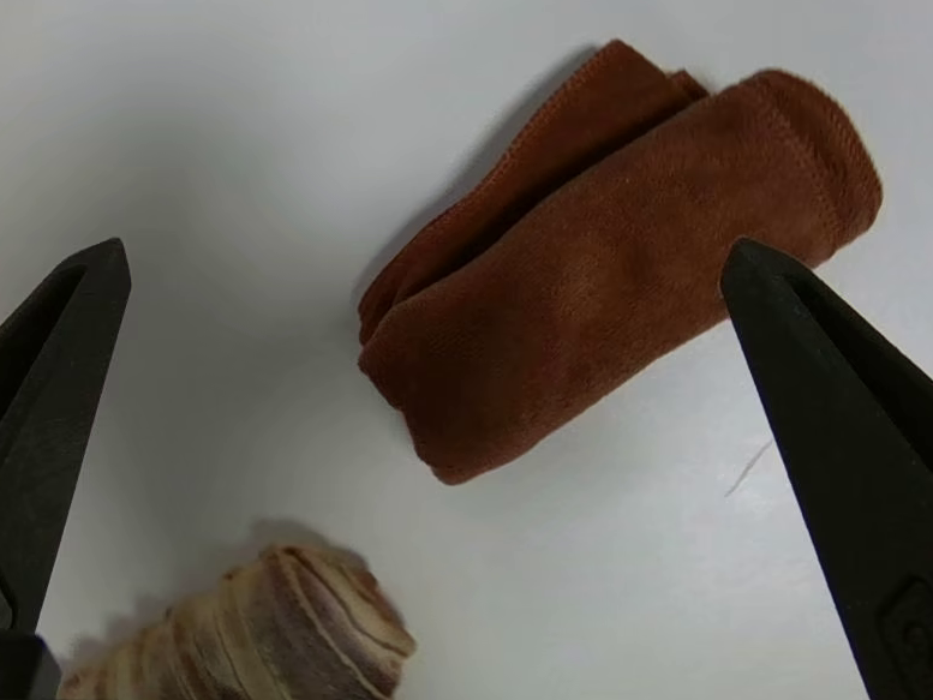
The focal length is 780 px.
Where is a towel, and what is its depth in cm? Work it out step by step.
Pixel: (549, 283)
Endpoints: (369, 375), (816, 88)
Size in the image = √((816 − 369)² + (375 − 88)²) = 531 px
Physical size ≈ 15.2 cm
Distance = focal length × physical size ÷ size in the image = 780 × 15.2 ÷ 531 = 22.3 cm
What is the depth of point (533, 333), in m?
0.223
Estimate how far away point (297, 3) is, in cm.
29.9
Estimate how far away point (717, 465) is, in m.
0.263
